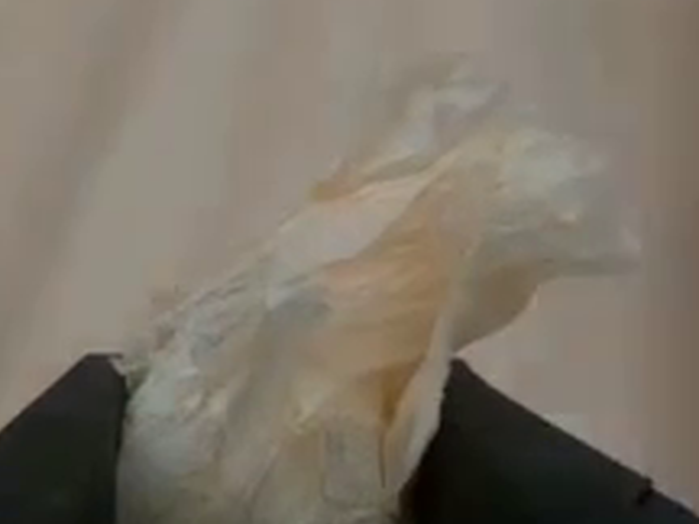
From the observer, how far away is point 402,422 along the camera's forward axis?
9.1cm

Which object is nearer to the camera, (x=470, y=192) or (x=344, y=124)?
(x=470, y=192)

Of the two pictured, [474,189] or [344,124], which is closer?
[474,189]

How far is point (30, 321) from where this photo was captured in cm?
17.9

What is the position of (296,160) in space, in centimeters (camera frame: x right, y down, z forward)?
(-1.1, -2.0, 20.2)

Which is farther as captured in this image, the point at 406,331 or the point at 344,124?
the point at 344,124

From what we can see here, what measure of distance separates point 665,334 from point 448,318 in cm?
11.3

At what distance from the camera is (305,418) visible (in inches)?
3.54

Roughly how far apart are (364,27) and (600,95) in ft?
0.16

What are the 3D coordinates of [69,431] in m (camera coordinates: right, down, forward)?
(-0.023, 0.014, 0.084)

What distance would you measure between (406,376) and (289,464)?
0.01 m

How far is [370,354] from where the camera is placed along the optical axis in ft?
0.30

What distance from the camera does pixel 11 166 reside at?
19.1 centimetres

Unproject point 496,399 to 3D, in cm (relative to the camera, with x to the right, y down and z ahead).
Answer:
(1.3, 1.2, 9.6)

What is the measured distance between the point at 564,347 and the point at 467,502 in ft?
0.37

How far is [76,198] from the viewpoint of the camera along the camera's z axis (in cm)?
19.1

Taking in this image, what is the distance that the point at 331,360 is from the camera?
9.3cm

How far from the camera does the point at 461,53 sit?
0.22m

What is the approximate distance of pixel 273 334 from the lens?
9.4cm

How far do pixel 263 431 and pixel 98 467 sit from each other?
1.6 centimetres
